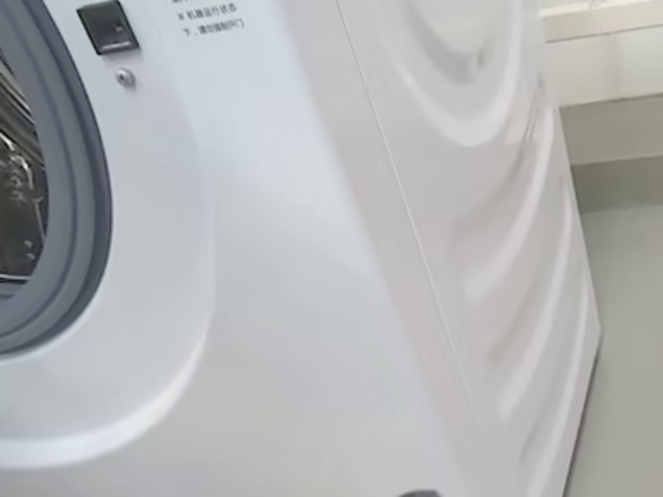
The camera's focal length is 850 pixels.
Depth-wise, the spot at pixel x=358, y=434 or the spot at pixel x=172, y=50: which comes first?
the spot at pixel x=172, y=50
I want to know how far the spot at pixel x=108, y=218 is from the camera. No need to be exact.
approx. 50 centimetres
the camera and the spot at pixel x=333, y=331 less than 96 centimetres apart? Yes or no?
yes
So how far away from us is the spot at pixel x=466, y=196 in this picture? No need to be exact.
approx. 55 centimetres
What distance separates the spot at pixel x=155, y=350 from the camera? No need to be exact.
approx. 54 centimetres
i need the depth for the spot at pixel x=573, y=136
No need to be exact.
approx. 121 centimetres
